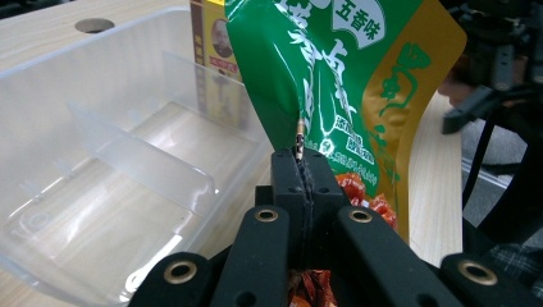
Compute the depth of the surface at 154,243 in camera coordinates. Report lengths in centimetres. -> Its depth is about 20.4 centimetres.
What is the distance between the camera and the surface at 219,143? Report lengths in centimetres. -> Estimated at 28.1 centimetres.
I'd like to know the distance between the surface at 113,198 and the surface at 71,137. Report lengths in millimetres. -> Best guess: 59 millimetres.
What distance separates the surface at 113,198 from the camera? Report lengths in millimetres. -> I'd say 221 millimetres.
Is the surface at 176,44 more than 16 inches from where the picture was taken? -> No
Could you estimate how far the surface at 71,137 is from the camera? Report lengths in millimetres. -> Roughly 220 millimetres.
